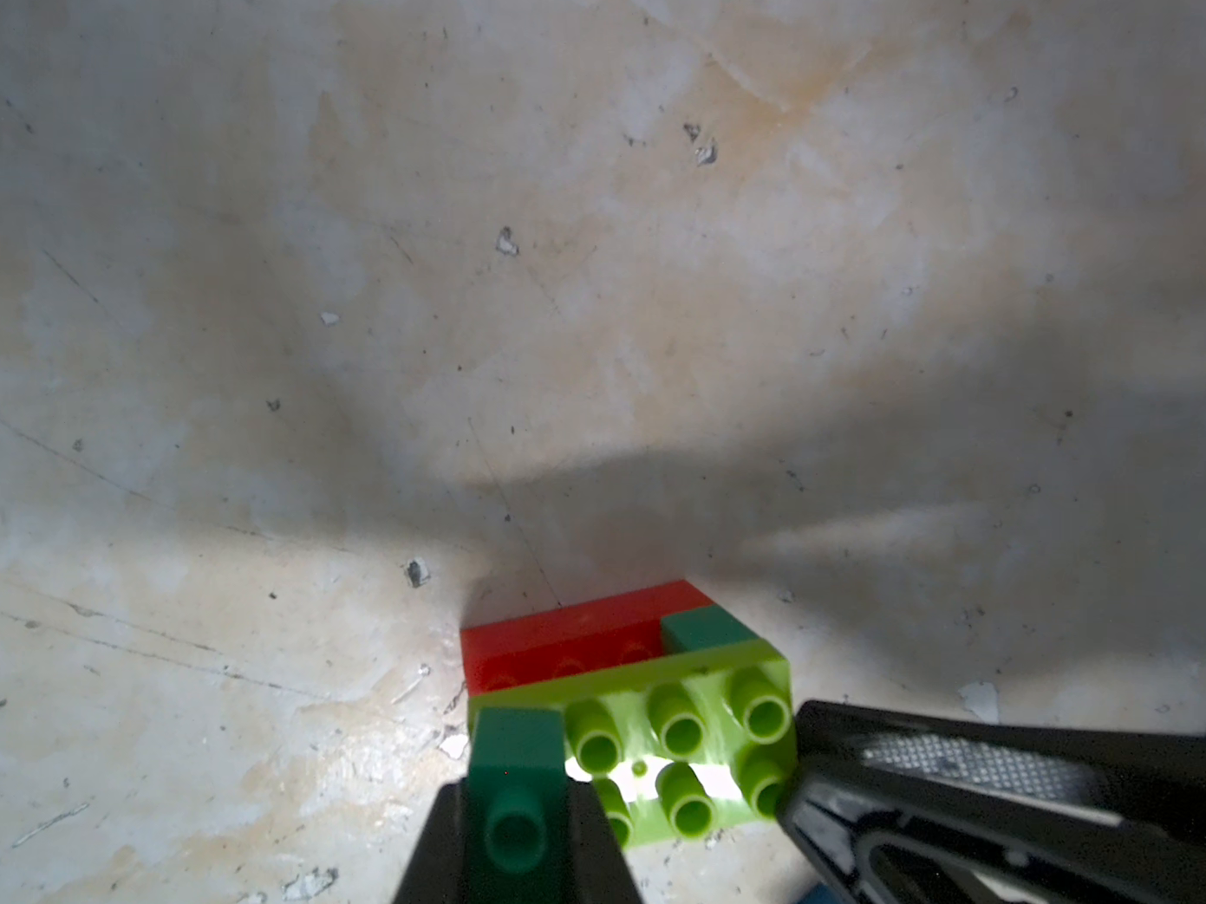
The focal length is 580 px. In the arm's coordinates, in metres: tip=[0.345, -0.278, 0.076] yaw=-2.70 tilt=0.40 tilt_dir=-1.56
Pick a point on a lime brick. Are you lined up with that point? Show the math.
Lime brick: pixel (674, 740)
Spot straight below the gripper: (498, 705)
Offset right in the image ≈ 0.031 m
Offset up in the image ≈ 0.002 m
Image right, in the arm's axes = (cos(yaw), sin(yaw)) = (cos(-2.70), sin(-2.70)) = (-0.904, -0.427)
Image up, in the arm's axes = (-sin(yaw), cos(yaw)) = (0.427, -0.904)
Move = offset right × image right + offset up × image up = 0.031 × (-0.904, -0.427) + 0.002 × (0.427, -0.904) = (-0.027, -0.015) m
New position = tip + move = (0.345, -0.278) + (-0.027, -0.015) = (0.318, -0.293) m
Distance to move = √((-0.027)² + (-0.015)²) = 0.031 m
Lined up (within 0.02 m)? 0.031 ≥ 0.02, so no
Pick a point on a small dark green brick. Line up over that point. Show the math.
Small dark green brick: pixel (511, 835)
Spot straight below the gripper: (498, 705)
Offset right in the image ≈ -0.005 m (measured in the arm's xy plane; from this camera angle, the point appears right of the landing spot)
Offset up in the image ≈ 0.007 m (measured in the arm's xy plane; from this camera angle, the point appears below the landing spot)
Image right, in the arm's axes = (cos(yaw), sin(yaw)) = (cos(-2.70), sin(-2.70)) = (-0.904, -0.427)
Image up, in the arm's axes = (-sin(yaw), cos(yaw)) = (0.427, -0.904)
Move = offset right × image right + offset up × image up = -0.005 × (-0.904, -0.427) + 0.007 × (0.427, -0.904) = (0.008, -0.004) m
New position = tip + move = (0.345, -0.278) + (0.008, -0.004) = (0.353, -0.282) m
Distance to move = √(0.008² + (-0.004)²) = 0.009 m
Already lined up (within 0.02 m)? 0.009 < 0.02, so yes
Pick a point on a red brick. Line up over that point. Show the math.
Red brick: pixel (576, 632)
Spot straight below the gripper: (498, 705)
Offset right in the image ≈ 0.020 m
Offset up in the image ≈ 0.012 m
Image right, in the arm's axes = (cos(yaw), sin(yaw)) = (cos(-2.70), sin(-2.70)) = (-0.904, -0.427)
Image up, in the arm's axes = (-sin(yaw), cos(yaw)) = (0.427, -0.904)
Move = offset right × image right + offset up × image up = 0.020 × (-0.904, -0.427) + 0.012 × (0.427, -0.904) = (-0.013, -0.019) m
New position = tip + move = (0.345, -0.278) + (-0.013, -0.019) = (0.332, -0.297) m
Distance to move = √((-0.013)² + (-0.019)²) = 0.023 m
Already lined up (within 0.02 m)? 0.023 ≥ 0.02, so no
